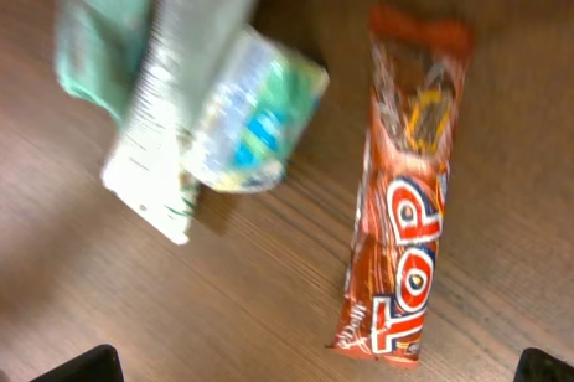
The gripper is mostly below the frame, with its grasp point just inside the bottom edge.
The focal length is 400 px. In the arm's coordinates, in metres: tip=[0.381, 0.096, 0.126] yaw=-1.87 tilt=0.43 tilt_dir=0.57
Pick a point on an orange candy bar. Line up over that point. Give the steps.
Orange candy bar: pixel (408, 236)
Going straight down, the gripper lands at: (393, 259)
Offset right in the picture ~ 0.006 m
Offset up in the picture ~ 0.013 m
Picture right, in the arm's axes = (cos(yaw), sin(yaw)) = (cos(-1.87), sin(-1.87)) = (-0.295, -0.956)
Picture up, in the arm's axes = (-sin(yaw), cos(yaw)) = (0.956, -0.295)
Move = offset right * picture right + offset up * picture up = 0.006 * (-0.295, -0.956) + 0.013 * (0.956, -0.295) = (0.011, -0.010) m
Goal = tip + move = (0.381, 0.096) + (0.011, -0.010) = (0.392, 0.086) m
Distance to move = sqrt(0.011**2 + (-0.010)**2) = 0.015 m
Lined up before the move (within 0.02 m)? 0.015 < 0.02, so yes
